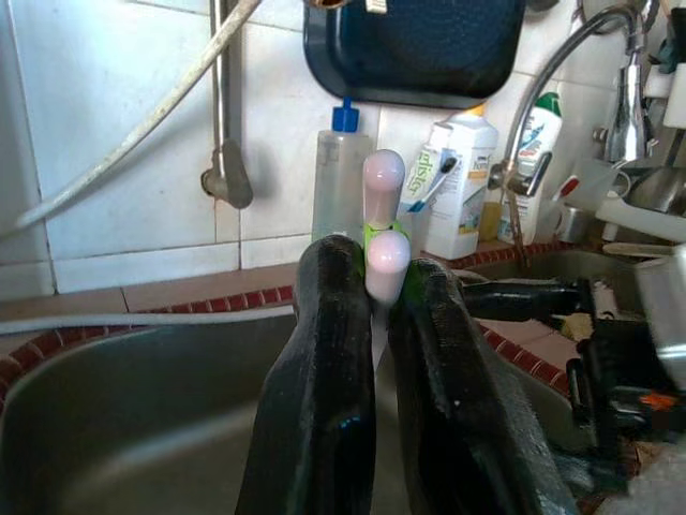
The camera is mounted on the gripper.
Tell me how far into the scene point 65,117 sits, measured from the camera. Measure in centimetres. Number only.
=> 38.8
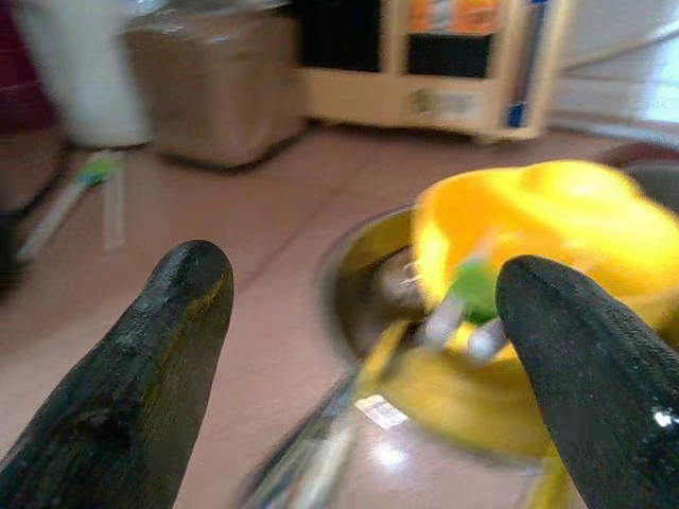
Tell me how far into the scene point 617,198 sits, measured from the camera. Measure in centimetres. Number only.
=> 21.4
